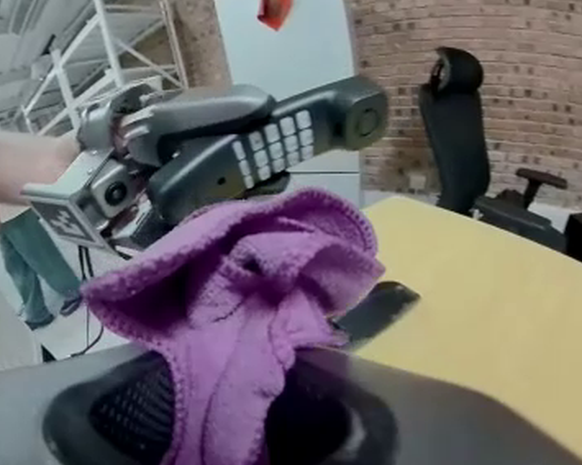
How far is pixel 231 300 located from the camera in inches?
3.34

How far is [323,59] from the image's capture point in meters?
0.825

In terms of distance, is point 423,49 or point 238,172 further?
point 423,49

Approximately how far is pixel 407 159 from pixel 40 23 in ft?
11.991

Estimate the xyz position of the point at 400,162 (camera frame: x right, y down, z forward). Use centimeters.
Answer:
(68.0, -41.0, 149.2)

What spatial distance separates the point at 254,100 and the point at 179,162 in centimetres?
5.7

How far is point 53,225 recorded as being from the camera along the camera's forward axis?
0.131 meters

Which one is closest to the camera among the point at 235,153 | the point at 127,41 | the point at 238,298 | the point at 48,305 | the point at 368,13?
the point at 238,298

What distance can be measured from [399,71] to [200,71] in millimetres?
1389

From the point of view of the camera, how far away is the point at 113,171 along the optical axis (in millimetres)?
128

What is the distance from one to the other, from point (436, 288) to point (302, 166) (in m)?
0.823

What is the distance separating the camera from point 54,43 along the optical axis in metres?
1.686

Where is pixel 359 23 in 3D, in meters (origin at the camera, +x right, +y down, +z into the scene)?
(0.446, -1.121, 1.138)

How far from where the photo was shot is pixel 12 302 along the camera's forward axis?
1.249m

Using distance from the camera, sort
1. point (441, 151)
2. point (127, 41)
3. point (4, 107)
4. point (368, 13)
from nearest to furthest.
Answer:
point (441, 151) < point (368, 13) < point (127, 41) < point (4, 107)

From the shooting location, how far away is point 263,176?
6.48 inches

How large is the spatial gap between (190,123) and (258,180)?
0.058 meters

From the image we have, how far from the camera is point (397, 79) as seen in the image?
4.079 ft

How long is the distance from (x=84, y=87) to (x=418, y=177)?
3682 millimetres

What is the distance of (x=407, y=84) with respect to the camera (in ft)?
4.067

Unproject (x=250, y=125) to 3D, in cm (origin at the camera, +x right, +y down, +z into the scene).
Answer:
(-2.3, -6.6, 14.2)

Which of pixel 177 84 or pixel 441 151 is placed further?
pixel 177 84
